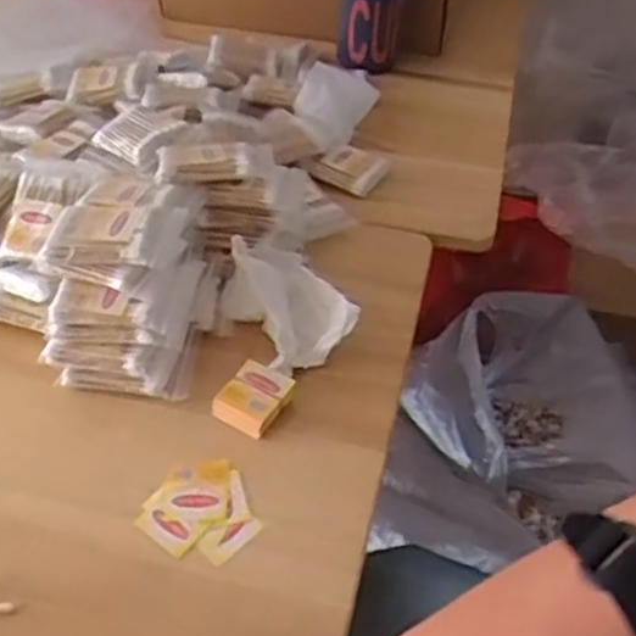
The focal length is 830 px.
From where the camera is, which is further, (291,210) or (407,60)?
(407,60)

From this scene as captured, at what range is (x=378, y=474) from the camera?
1.866ft

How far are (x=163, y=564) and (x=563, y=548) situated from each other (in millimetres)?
259

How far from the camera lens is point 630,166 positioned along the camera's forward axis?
3.327ft

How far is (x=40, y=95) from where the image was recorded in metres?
0.834

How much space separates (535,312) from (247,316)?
0.472 m

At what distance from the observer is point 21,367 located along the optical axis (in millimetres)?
613

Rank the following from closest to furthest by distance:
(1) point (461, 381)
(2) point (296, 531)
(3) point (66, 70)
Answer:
1. (2) point (296, 531)
2. (3) point (66, 70)
3. (1) point (461, 381)

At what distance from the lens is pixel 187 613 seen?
49.6cm

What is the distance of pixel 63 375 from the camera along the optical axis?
0.597m

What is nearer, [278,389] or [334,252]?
[278,389]

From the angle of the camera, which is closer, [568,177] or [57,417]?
[57,417]

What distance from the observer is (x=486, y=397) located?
1.019 metres

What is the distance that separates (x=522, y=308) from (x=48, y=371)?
0.592 m

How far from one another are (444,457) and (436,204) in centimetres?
36.1

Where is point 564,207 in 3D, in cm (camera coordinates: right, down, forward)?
(29.1, -13.0, 98.5)

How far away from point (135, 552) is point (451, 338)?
61.4 centimetres

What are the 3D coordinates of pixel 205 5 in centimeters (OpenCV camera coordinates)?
(-14.0, -38.8, 100.9)

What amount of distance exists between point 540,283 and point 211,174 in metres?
0.727

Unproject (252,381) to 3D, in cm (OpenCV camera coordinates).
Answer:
(-4.6, 4.5, 59.3)

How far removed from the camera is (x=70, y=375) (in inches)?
23.49

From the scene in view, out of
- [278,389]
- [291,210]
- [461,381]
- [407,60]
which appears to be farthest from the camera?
[461,381]

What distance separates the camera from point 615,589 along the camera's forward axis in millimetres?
335
